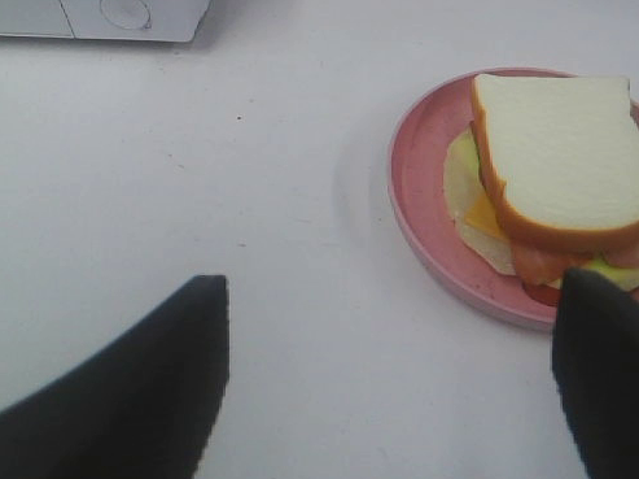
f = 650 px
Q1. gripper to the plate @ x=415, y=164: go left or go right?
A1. right

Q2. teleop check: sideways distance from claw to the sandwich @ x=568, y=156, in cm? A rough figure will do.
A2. 11 to the right

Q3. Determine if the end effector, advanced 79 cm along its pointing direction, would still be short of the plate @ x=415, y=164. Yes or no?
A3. no

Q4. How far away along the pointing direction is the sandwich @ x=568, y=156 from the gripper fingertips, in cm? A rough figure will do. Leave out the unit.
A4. 27

